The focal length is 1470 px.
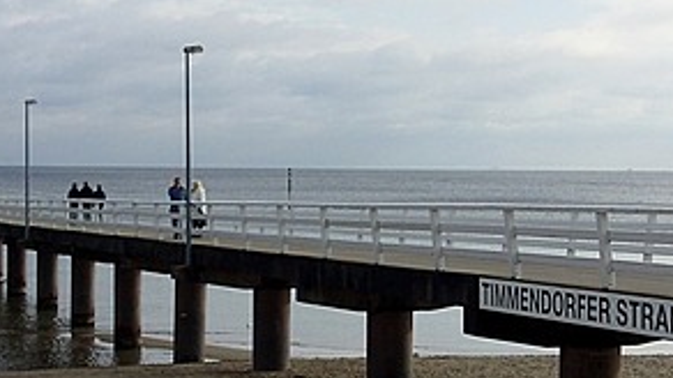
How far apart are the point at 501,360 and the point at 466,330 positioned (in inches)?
399

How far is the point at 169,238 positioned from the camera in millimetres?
27174

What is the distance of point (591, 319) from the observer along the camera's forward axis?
43.3ft

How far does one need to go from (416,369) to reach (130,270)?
8264 mm

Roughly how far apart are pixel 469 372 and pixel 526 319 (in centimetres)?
891

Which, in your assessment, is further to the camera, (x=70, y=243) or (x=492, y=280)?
(x=70, y=243)

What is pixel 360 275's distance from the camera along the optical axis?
59.5ft

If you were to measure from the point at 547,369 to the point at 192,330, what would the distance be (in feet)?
20.4

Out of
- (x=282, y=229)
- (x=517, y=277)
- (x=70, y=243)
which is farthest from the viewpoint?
(x=70, y=243)

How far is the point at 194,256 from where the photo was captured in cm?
2457

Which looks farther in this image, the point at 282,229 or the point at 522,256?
the point at 282,229

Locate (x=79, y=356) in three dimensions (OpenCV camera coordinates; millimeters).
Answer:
(-5140, 3342, 29253)

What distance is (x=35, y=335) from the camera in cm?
3309

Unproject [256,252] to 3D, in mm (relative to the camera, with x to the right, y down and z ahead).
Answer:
(-1192, 951, 22008)

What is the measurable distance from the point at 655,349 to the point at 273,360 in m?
13.6

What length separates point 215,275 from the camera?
24058 millimetres

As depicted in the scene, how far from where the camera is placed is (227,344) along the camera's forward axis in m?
33.0

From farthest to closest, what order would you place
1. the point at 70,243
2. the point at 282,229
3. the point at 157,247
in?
the point at 70,243 → the point at 157,247 → the point at 282,229

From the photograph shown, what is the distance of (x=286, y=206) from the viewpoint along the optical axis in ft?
72.5

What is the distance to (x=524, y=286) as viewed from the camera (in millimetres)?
14195

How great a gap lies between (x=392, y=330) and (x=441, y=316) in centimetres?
2401

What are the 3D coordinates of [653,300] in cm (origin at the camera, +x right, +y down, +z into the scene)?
(265, 94, 1237)
